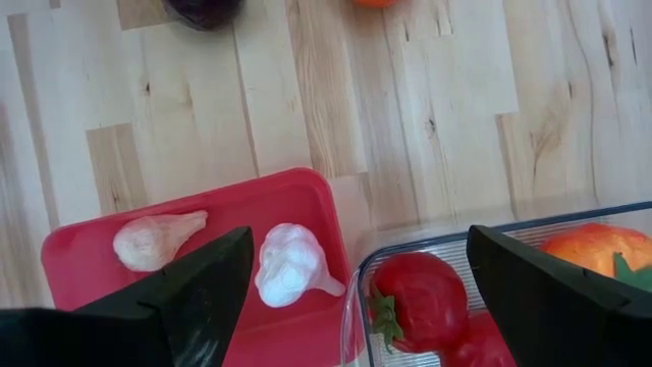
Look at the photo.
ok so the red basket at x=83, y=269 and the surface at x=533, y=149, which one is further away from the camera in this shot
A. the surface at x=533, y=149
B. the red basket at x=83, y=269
A
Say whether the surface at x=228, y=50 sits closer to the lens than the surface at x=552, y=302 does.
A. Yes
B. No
B
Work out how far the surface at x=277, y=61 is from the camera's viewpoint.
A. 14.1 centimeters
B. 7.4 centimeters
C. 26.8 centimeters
C
